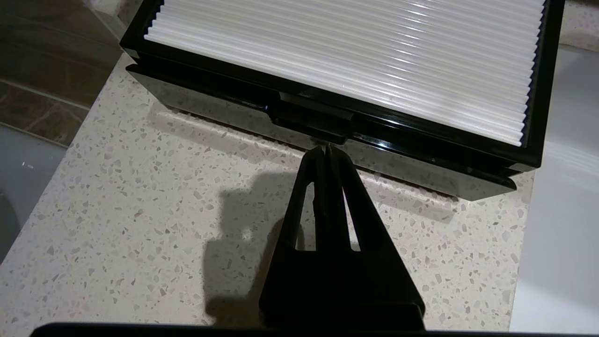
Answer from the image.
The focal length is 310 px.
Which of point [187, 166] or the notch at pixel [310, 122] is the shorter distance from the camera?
The notch at pixel [310, 122]

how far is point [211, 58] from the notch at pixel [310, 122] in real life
0.061 m

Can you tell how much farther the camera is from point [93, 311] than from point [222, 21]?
0.028 m

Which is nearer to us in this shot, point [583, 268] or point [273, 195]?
Point [273, 195]

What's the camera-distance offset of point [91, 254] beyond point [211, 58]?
0.043 m

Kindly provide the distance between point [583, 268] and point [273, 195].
0.360 m

